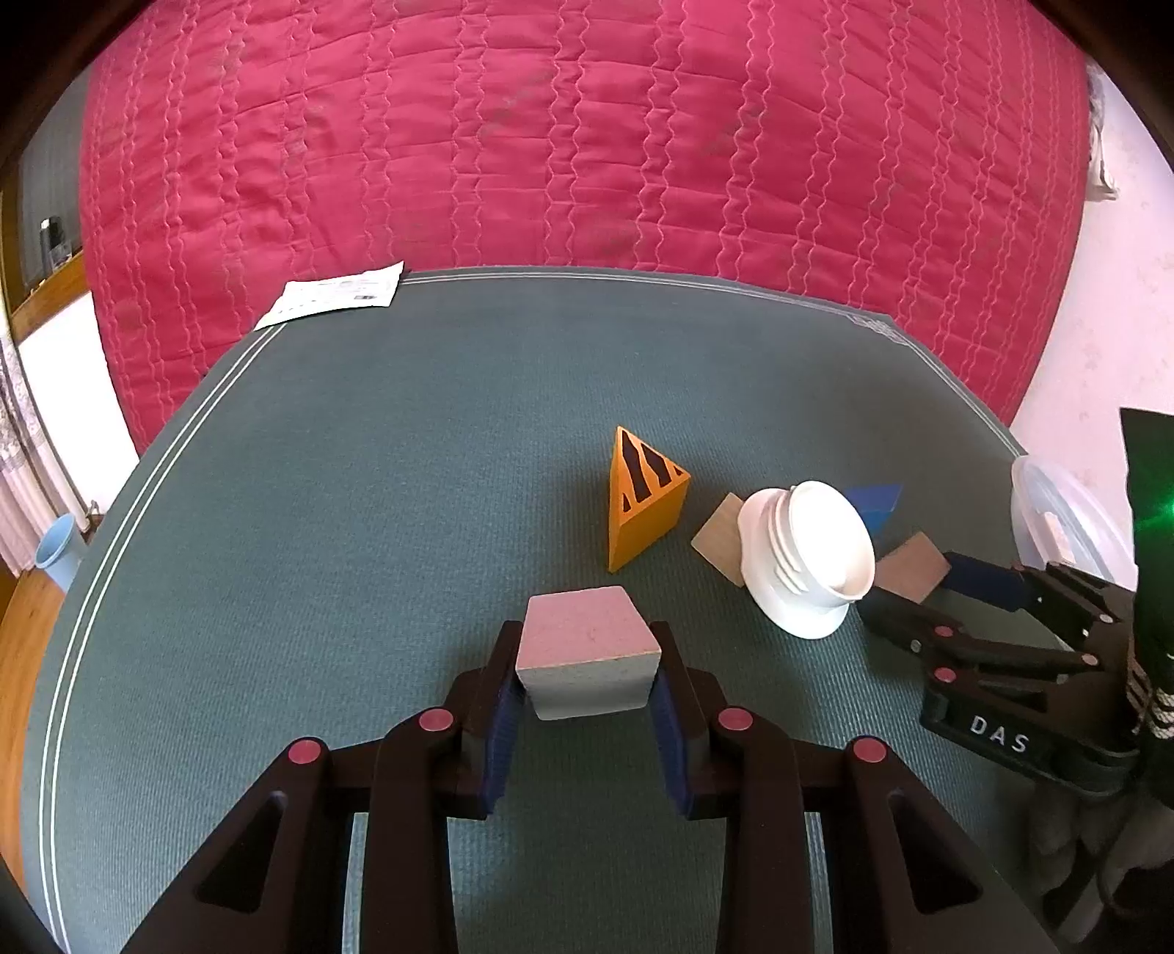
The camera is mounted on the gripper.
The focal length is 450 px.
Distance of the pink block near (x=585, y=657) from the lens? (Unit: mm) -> 95 mm
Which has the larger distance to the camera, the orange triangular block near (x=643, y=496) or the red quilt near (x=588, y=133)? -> the red quilt
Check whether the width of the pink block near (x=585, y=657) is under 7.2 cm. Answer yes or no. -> yes
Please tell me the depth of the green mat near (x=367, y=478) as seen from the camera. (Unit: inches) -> 8 in
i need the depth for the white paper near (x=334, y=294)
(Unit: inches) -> 14 in
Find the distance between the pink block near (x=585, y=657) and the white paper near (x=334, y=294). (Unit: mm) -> 439 mm
